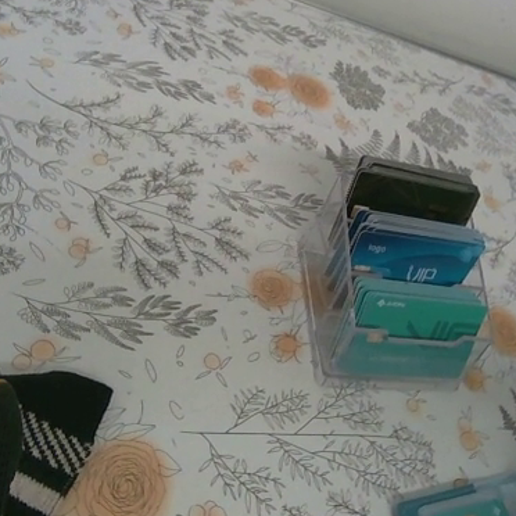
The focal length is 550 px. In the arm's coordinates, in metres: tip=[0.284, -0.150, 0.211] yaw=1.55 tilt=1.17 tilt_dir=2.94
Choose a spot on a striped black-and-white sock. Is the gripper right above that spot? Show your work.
Striped black-and-white sock: at (40, 416)
Spot straight below the gripper: below the image
Gap right in the image: about -0.040 m
Gap up in the image: about 0.049 m
Image right, in the arm's axes = (cos(yaw), sin(yaw)) = (cos(1.55), sin(1.55)) = (0.021, 1.000)
Image up, in the arm's axes = (-sin(yaw), cos(yaw)) = (-1.000, 0.021)
Move = gap right * image right + gap up * image up = -0.040 * (0.021, 1.000) + 0.049 * (-1.000, 0.021) = (-0.050, -0.039) m
Target = tip + move = (0.284, -0.150) + (-0.050, -0.039) = (0.234, -0.189) m
Distance to move = sqrt((-0.050)^2 + (-0.039)^2) = 0.063 m
Lined up (within 0.02 m)? 0.063 >= 0.02, so no
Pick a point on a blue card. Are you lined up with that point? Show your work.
Blue card: at (415, 257)
Spot straight below the gripper: below the image
Gap right in the image: about 0.152 m
Gap up in the image: about 0.156 m
Image right, in the arm's axes = (cos(yaw), sin(yaw)) = (cos(1.55), sin(1.55)) = (0.021, 1.000)
Image up, in the arm's axes = (-sin(yaw), cos(yaw)) = (-1.000, 0.021)
Move = gap right * image right + gap up * image up = 0.152 * (0.021, 1.000) + 0.156 * (-1.000, 0.021) = (-0.153, 0.155) m
Target = tip + move = (0.284, -0.150) + (-0.153, 0.155) = (0.131, 0.005) m
Distance to move = sqrt((-0.153)^2 + 0.155^2) = 0.218 m
Lined up (within 0.02 m)? 0.218 >= 0.02, so no
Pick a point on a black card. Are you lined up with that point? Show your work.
Black card: at (412, 190)
Spot straight below the gripper: below the image
Gap right in the image: about 0.144 m
Gap up in the image: about 0.192 m
Image right, in the arm's axes = (cos(yaw), sin(yaw)) = (cos(1.55), sin(1.55)) = (0.021, 1.000)
Image up, in the arm's axes = (-sin(yaw), cos(yaw)) = (-1.000, 0.021)
Move = gap right * image right + gap up * image up = 0.144 * (0.021, 1.000) + 0.192 * (-1.000, 0.021) = (-0.189, 0.148) m
Target = tip + move = (0.284, -0.150) + (-0.189, 0.148) = (0.095, -0.002) m
Distance to move = sqrt((-0.189)^2 + 0.148^2) = 0.240 m
Lined up (within 0.02 m)? 0.240 >= 0.02, so no
